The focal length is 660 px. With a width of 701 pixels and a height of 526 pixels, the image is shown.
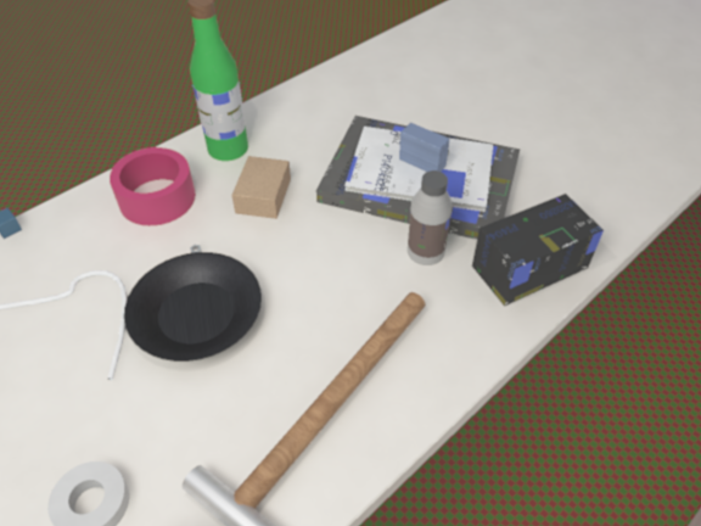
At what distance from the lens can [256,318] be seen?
0.748m

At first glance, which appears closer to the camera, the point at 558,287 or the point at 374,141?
the point at 558,287

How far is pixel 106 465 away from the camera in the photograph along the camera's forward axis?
0.643m

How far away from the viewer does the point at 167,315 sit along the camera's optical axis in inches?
30.42

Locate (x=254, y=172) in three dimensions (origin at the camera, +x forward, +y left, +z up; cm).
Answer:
(88.2, 12.7, 12.1)

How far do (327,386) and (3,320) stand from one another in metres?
0.390

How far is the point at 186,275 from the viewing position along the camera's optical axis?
0.804 metres

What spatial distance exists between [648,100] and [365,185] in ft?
1.698

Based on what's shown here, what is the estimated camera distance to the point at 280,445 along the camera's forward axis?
649mm

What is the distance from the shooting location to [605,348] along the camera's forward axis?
1.590 metres

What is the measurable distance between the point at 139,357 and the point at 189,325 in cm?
6.3

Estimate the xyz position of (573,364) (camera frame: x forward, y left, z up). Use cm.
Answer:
(156.2, -53.1, -24.1)

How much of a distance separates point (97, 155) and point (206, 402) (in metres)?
1.558

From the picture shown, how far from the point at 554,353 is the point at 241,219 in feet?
3.243

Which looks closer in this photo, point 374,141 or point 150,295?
point 150,295

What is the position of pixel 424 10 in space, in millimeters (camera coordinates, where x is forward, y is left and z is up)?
(2613, -297, 1017)

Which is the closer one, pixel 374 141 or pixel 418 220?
pixel 418 220

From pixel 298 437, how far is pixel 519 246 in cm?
32.2

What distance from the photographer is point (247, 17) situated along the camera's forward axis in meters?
2.574

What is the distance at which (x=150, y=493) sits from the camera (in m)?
0.645

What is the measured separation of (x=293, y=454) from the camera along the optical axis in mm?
647
